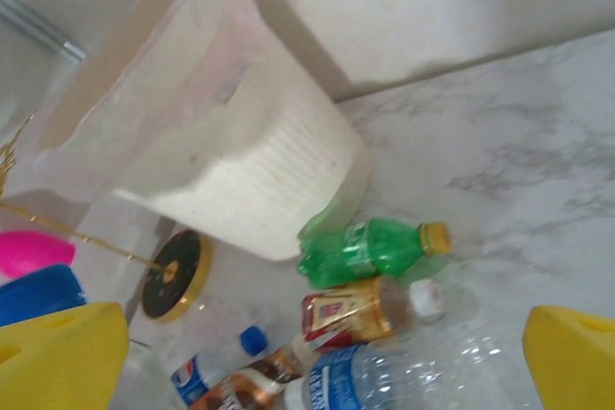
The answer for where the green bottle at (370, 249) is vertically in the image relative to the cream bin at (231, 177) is down.
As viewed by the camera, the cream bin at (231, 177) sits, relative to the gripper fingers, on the left.
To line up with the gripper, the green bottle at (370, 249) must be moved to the left in this image.
